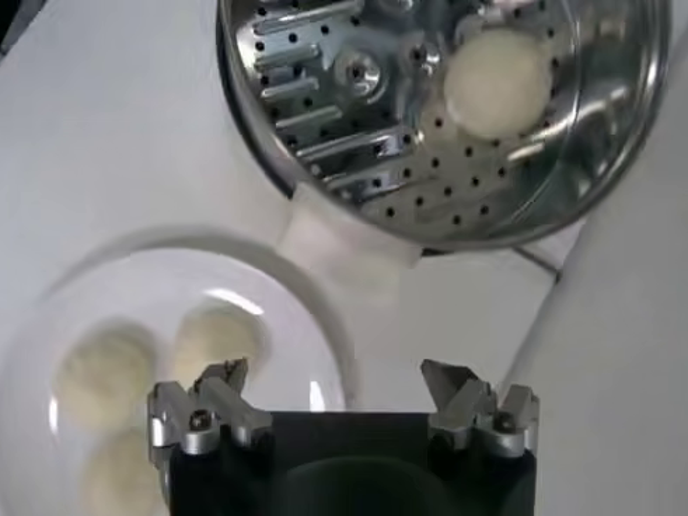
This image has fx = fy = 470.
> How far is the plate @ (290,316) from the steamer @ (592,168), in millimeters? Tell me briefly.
The plate @ (290,316) and the steamer @ (592,168) sit about 280 millimeters from each other.
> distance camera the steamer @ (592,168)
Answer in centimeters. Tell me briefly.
Measured from the camera, the steamer @ (592,168) is 33.7 centimeters away.
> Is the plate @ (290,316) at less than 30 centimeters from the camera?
no
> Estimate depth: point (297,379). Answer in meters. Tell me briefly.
In this image, the depth of point (297,379) is roughly 0.456 meters.
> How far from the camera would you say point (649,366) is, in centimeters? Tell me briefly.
In camera coordinates, point (649,366) has a depth of 57.6 centimeters.
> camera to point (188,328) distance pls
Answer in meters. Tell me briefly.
The distance from the camera to point (188,328) is 0.425 meters.
